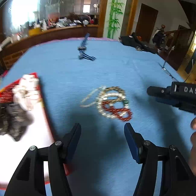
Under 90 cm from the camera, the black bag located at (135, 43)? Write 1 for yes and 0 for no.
1

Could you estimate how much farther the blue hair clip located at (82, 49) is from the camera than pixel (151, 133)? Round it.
Something like 22 cm.

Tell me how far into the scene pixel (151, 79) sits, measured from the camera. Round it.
Somewhere near 29 cm.

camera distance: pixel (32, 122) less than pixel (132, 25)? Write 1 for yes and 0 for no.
1

